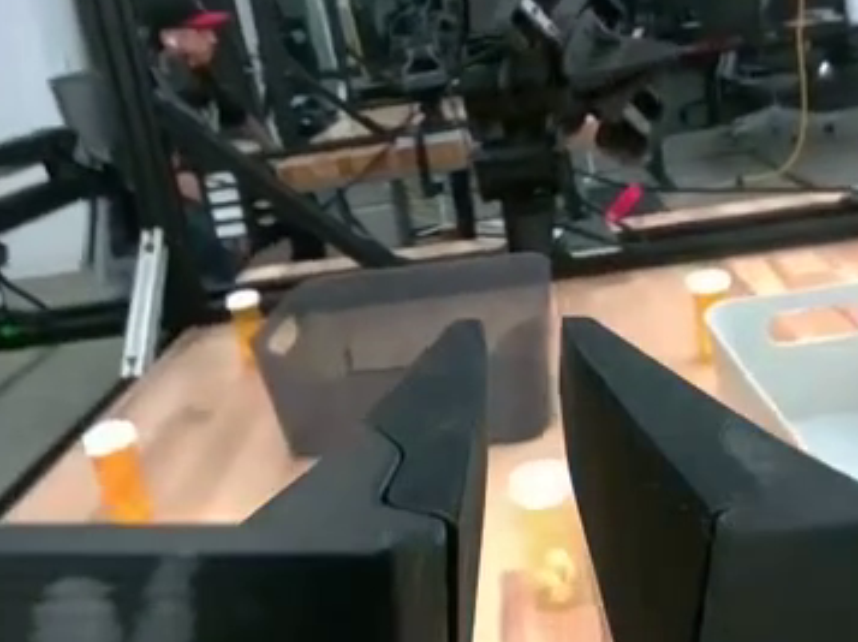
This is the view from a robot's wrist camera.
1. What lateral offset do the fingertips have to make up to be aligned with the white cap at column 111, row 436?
Should be 21.1 cm left.
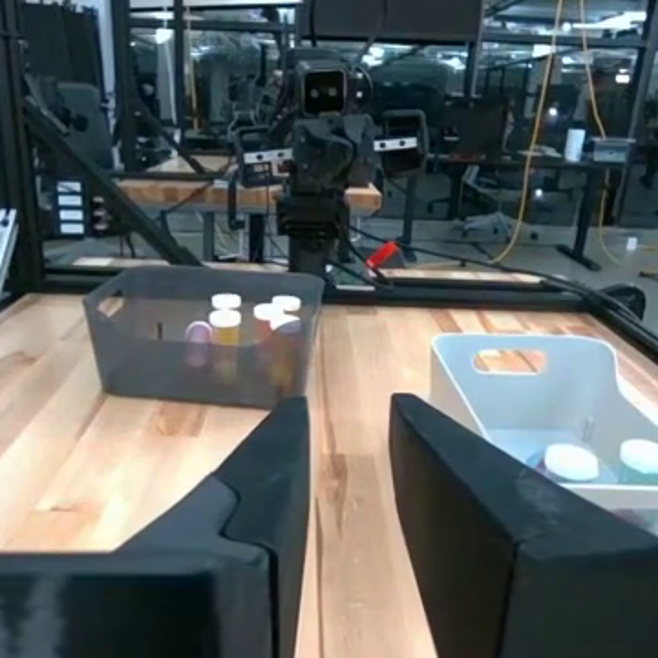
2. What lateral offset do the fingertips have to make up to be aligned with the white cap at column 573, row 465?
Should be 14.6 cm right.
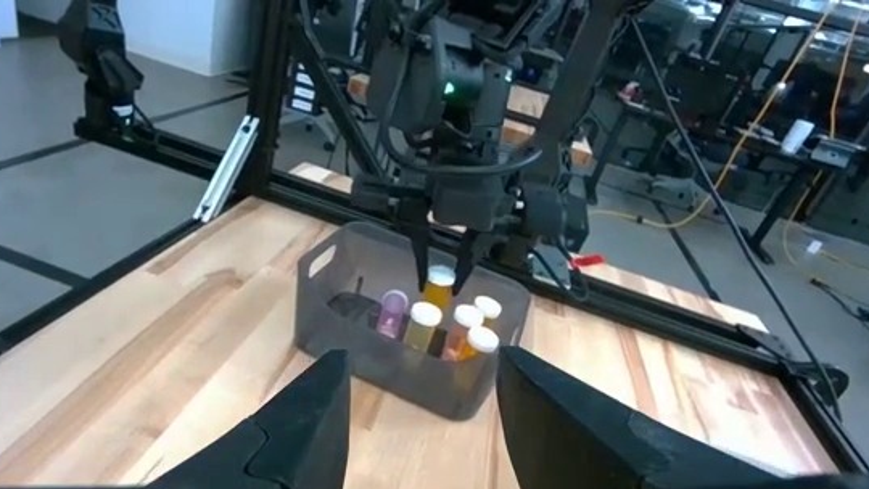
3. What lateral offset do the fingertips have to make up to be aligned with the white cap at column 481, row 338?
Should be 6.8 cm right.
